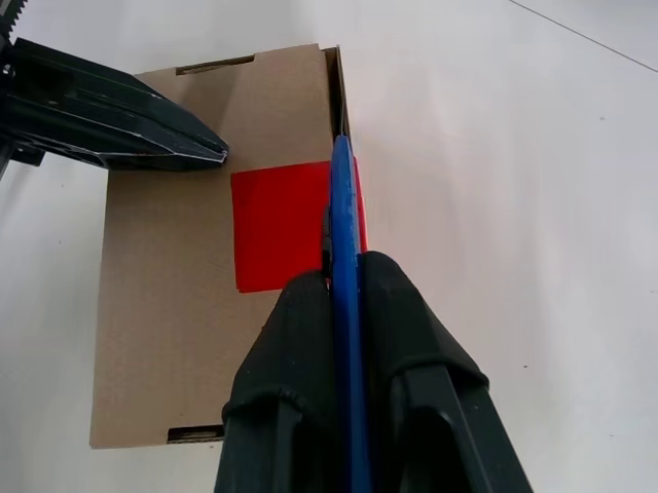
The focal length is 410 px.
Work out how far the spot at (437, 240) is from the camera's viewpoint.
1: 9.8 centimeters
2: 20.9 centimeters
Answer: 2
I'd like the distance from the camera to the spot at (204, 412).
1: 7.6 centimeters
2: 11.5 centimeters
Answer: 2
Who's closer to the camera, the spot at (550, 167) or the spot at (135, 204)?
1: the spot at (135, 204)
2: the spot at (550, 167)
Answer: 1
Less than 6.6 centimeters between the lens and the spot at (198, 382)?
1: No
2: Yes
Answer: 1
What's the camera's distance to the spot at (358, 443)?
1: 1.7 centimeters
2: 3.2 centimeters
3: 11.5 centimeters
4: 6.1 centimeters
Answer: 4
Find the depth of the spot at (27, 134).
1: 12.6 centimeters
2: 6.1 centimeters
Answer: 1
Report the point-to-point distance between the spot at (550, 167) and the spot at (358, 443).
1: 20.4 centimeters
2: 10.4 centimeters
Answer: 1
